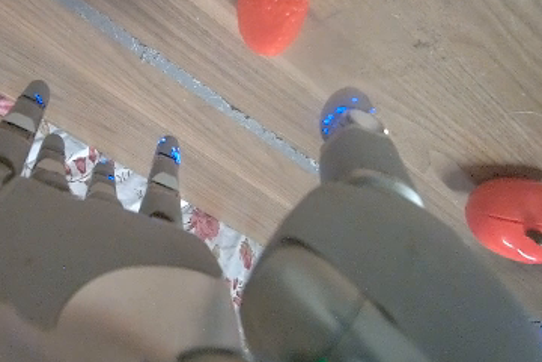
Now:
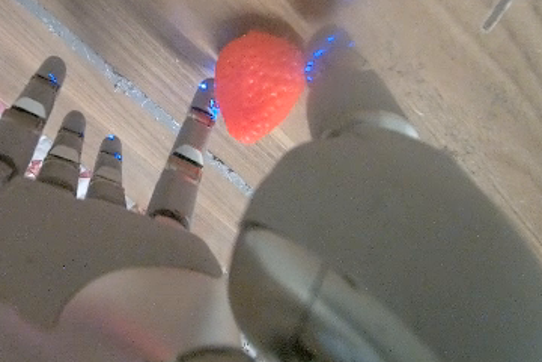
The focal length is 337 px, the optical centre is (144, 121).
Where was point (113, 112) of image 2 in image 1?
[137, 86]
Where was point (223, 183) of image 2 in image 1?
[241, 133]
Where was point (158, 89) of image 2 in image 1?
[181, 51]
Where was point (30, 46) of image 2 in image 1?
[60, 37]
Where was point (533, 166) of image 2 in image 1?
[484, 39]
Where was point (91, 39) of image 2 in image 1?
[119, 17]
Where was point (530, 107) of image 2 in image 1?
out of view
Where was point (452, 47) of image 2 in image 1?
out of view
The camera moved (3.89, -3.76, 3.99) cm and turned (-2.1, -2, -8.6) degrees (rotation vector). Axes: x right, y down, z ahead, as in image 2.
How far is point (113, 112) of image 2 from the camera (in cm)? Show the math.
Match in image 1: (137, 86)
Lens distortion: small
Without the rotation = (137, 86) rotated by (2.1, 2, 8.6) degrees = (155, 74)
Shift in x = 155 − 113 = 42 px
Pixels from centre = 155 − 144 = 11 px
Depth = (focal length × move right − pixels from centre × move ahead) ÷ shift = (337 × 3.89 − 11 × 3.99) ÷ 42 = (1310.93 − 43.89) ÷ 42 = 1267.04 ÷ 42 = 30.2 cm
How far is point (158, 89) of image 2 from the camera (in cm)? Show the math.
Match in image 1: (181, 51)
Lens distortion: small
Without the rotation = (181, 51) rotated by (2.1, 2, 8.6) degrees = (204, 45)
Shift in x = 204 − 158 = 46 px
Pixels from centre = 204 − 144 = 60 px
Depth = (focal length × move right − pixels from centre × move ahead) ÷ shift = (337 × 3.89 − 60 × 3.99) ÷ 46 = (1310.93 − 239.4) ÷ 46 = 1071.53 ÷ 46 = 23.3 cm
